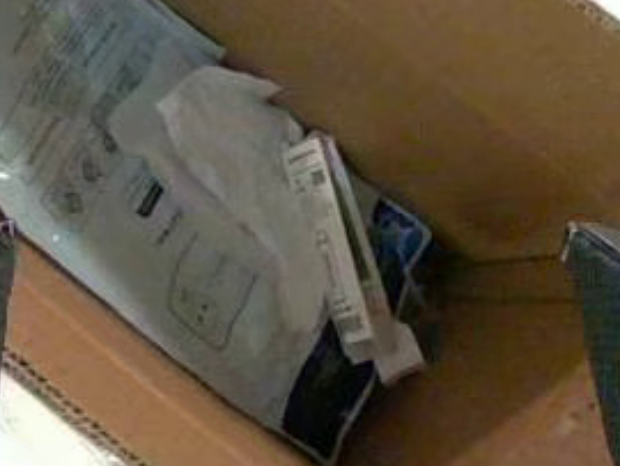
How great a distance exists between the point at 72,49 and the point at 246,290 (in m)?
0.182

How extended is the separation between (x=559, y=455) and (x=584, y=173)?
0.379 ft

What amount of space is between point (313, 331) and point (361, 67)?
0.198 m

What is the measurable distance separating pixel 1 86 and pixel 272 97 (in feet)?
0.595

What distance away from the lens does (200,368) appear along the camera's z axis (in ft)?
1.804

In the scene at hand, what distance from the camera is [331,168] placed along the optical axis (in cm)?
58.7

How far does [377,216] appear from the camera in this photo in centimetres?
64.5

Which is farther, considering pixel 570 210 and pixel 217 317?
pixel 217 317

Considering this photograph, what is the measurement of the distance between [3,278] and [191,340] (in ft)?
1.481

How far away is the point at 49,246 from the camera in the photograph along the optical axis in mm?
493

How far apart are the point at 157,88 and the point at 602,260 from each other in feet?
1.511

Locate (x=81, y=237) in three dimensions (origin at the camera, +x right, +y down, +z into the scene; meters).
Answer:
(-0.129, 0.003, 0.512)

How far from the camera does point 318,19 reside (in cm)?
42.9

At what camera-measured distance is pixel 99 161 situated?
531mm

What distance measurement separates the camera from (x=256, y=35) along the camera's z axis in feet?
1.676

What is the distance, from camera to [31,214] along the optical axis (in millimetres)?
487

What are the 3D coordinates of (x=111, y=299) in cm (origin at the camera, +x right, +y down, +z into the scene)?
(-11.2, 3.7, 51.6)

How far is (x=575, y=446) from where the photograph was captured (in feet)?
1.108

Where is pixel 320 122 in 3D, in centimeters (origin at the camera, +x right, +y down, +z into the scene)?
(0.6, -7.1, 58.9)

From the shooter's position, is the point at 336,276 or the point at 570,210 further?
the point at 336,276
